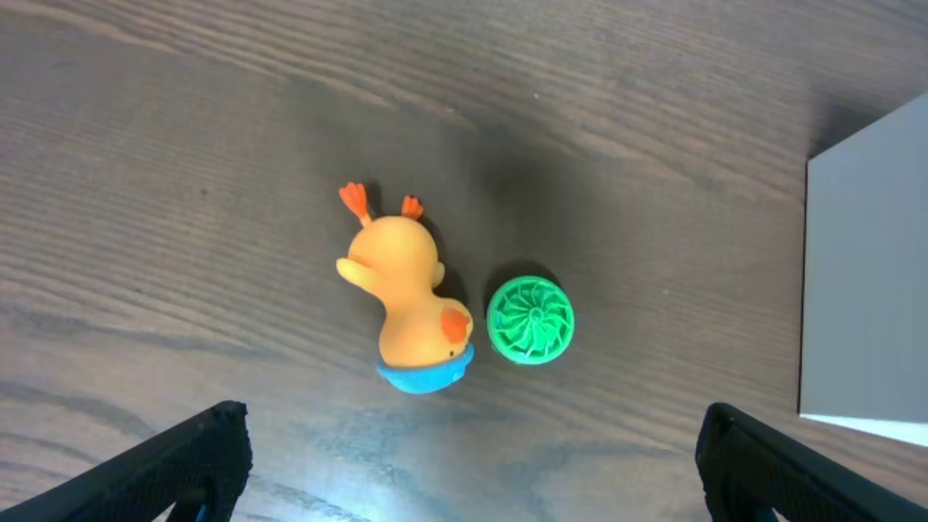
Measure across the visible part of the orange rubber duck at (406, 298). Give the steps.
Actual size ≈ 12.5 cm
Edges: (359, 184), (443, 388)
Size in pixels = √((443 − 359)² + (388 − 184)²) = 221 px
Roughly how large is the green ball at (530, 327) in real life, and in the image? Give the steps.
Actual size ≈ 5.2 cm
Edges: (530, 276), (530, 364)
Size in pixels = 364 − 276 = 88 px
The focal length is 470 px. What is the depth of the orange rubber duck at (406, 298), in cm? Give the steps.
Depth = focal length × actual size ÷ size in pixels = 470 × 12.5 ÷ 221 = 26.6 cm
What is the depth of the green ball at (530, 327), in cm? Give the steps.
Depth = focal length × actual size ÷ size in pixels = 470 × 5.2 ÷ 88 = 27.8 cm
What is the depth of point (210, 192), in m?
0.304
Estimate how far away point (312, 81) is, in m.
0.331
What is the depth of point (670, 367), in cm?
30.0
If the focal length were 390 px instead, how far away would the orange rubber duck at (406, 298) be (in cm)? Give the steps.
Depth = focal length × actual size ÷ size in pixels = 390 × 12.5 ÷ 221 = 22.1 cm
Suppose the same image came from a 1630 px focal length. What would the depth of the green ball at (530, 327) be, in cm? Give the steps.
Depth = focal length × actual size ÷ size in pixels = 1630 × 5.2 ÷ 88 = 96.3 cm
